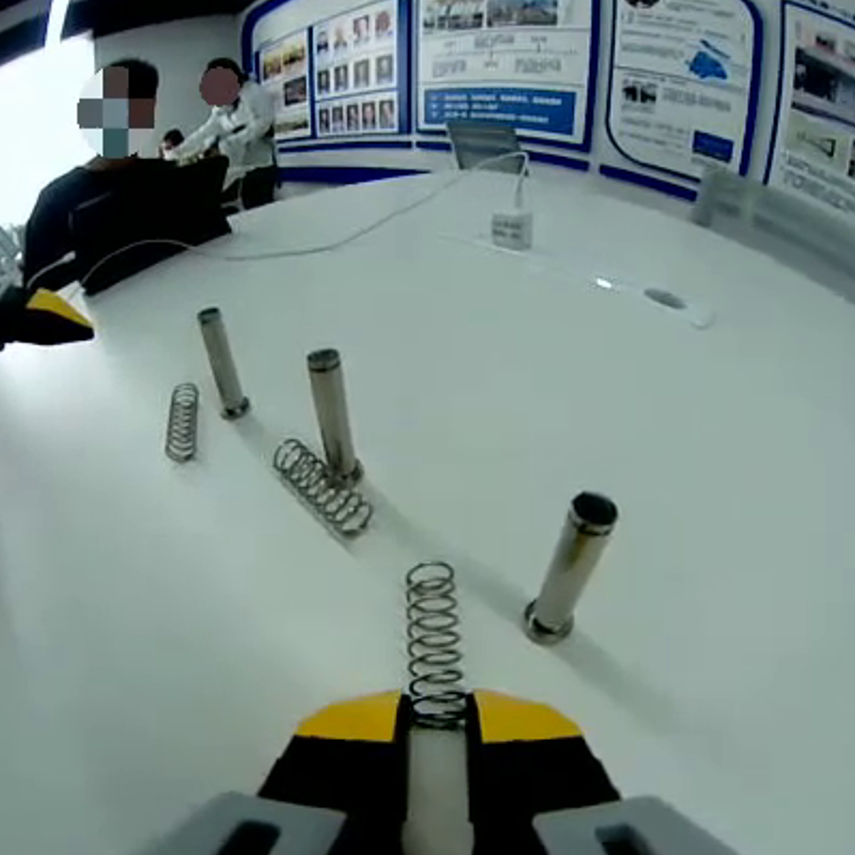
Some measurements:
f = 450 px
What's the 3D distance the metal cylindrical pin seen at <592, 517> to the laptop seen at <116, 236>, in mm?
621
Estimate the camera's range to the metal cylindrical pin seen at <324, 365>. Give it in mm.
143
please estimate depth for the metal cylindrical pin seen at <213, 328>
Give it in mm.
181
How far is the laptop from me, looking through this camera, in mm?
400
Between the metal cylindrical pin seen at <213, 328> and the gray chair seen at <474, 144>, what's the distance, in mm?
1922
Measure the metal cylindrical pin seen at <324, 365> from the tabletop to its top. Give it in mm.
58
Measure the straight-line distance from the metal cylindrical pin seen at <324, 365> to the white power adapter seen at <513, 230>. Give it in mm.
342
